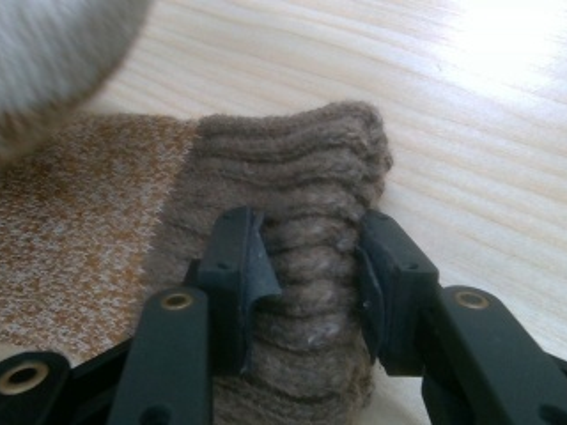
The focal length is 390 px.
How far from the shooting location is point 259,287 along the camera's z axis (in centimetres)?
8.3

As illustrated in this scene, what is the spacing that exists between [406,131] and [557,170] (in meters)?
0.050

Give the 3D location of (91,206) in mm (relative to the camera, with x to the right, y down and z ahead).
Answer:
(-69, -2, 134)

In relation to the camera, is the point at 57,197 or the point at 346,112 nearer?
the point at 346,112

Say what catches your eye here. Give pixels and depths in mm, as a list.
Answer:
- brown ribbed cuff [309, 204]: 93 mm

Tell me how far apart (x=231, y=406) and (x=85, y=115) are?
0.133 metres

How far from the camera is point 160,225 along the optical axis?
0.122 m

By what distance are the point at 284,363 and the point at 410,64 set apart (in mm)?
130

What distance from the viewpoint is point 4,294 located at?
11.8 centimetres

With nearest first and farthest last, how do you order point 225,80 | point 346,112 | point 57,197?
point 346,112, point 57,197, point 225,80

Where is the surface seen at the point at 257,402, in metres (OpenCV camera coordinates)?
(-0.006, 0.042, 0.085)

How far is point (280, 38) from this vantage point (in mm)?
173

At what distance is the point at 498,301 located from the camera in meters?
0.069

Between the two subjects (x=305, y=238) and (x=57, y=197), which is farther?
(x=57, y=197)

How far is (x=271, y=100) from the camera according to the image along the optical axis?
15.9 centimetres

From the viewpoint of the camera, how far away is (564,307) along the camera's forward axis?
0.115 metres

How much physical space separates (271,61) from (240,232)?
10.8 cm

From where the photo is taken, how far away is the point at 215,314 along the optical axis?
0.239ft
